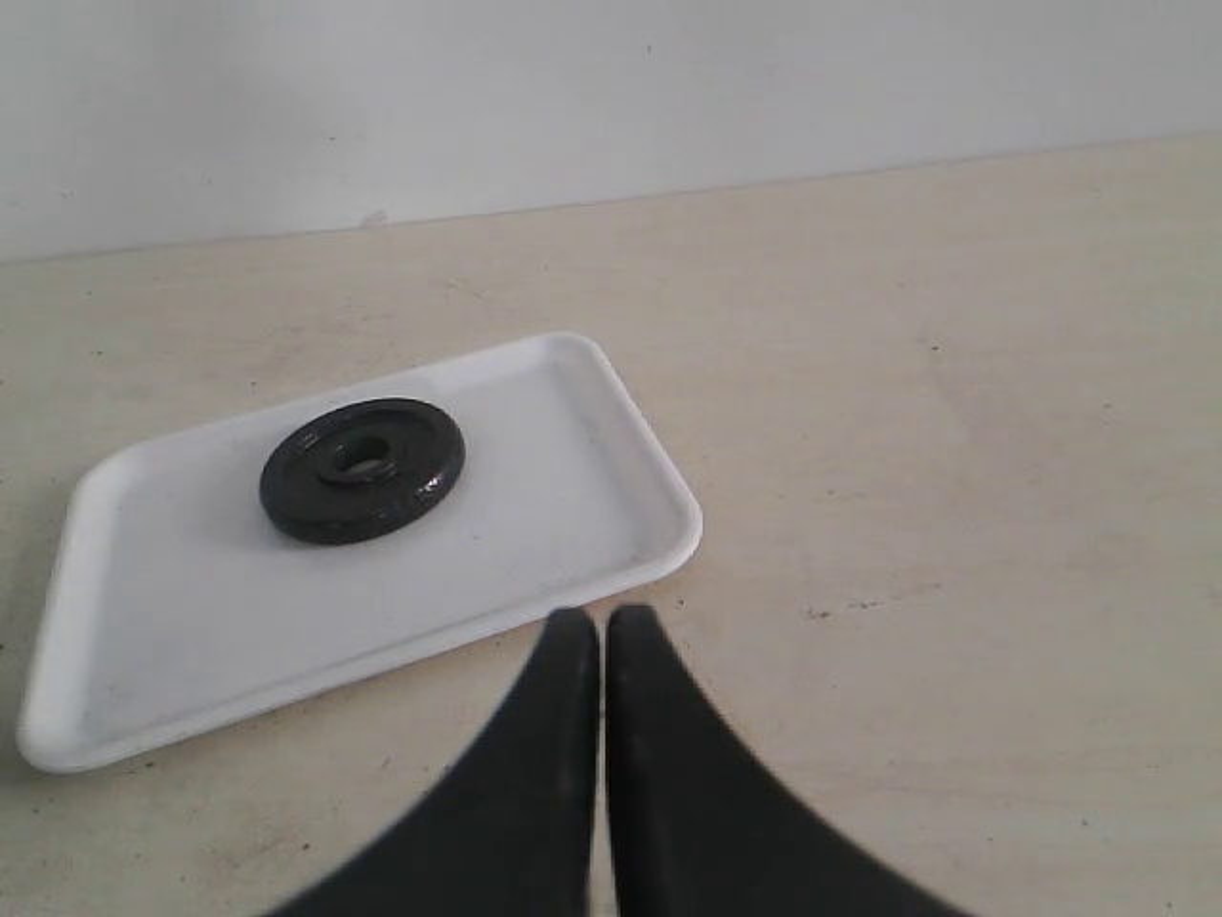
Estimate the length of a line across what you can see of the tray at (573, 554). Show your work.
Real size ~ 26.6 cm
Opposite edges: (39, 632), (649, 428)
Apparent size = sqrt((649 - 39)**2 + (632 - 428)**2) = 643 px
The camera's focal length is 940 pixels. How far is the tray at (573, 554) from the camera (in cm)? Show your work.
Distance from the camera = focal length * real size / apparent size = 940 * 26.6 / 643 = 38.9 cm
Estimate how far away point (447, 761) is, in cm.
31.5
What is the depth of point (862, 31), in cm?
58.7
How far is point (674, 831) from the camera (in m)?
0.07
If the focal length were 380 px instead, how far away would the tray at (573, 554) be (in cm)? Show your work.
Distance from the camera = focal length * real size / apparent size = 380 * 26.6 / 643 = 15.7 cm
